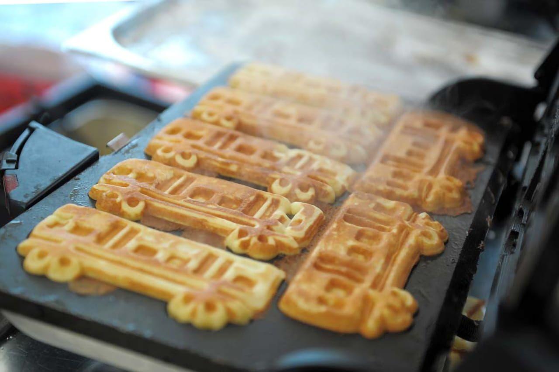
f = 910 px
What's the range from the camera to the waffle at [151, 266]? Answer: 43.9 cm
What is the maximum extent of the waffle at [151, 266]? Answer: 12.0 cm
